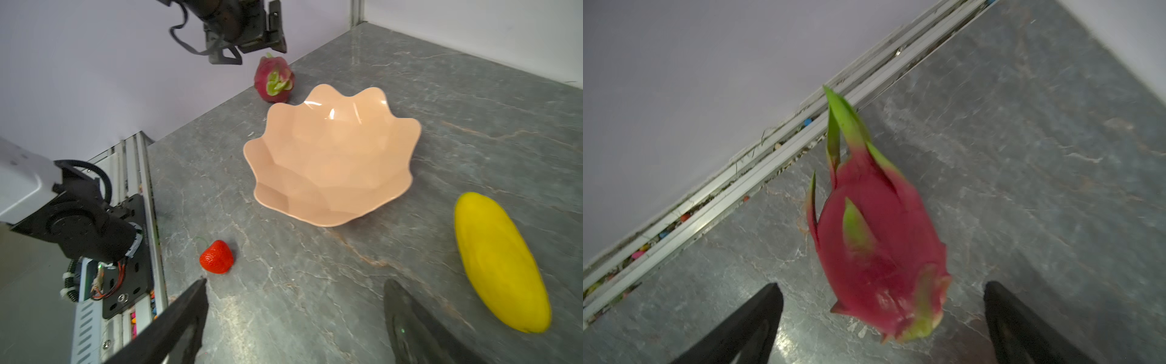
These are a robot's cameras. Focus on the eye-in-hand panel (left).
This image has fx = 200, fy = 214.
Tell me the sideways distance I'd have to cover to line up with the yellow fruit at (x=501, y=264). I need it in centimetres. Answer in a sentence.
With respect to the gripper tips, the lateral displacement of the yellow fruit at (x=501, y=264) is 19.5 centimetres right.
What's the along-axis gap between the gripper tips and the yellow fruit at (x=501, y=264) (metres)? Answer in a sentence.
The forward offset of the yellow fruit at (x=501, y=264) from the gripper's fingertips along the gripper's pointing direction is 0.071 metres.
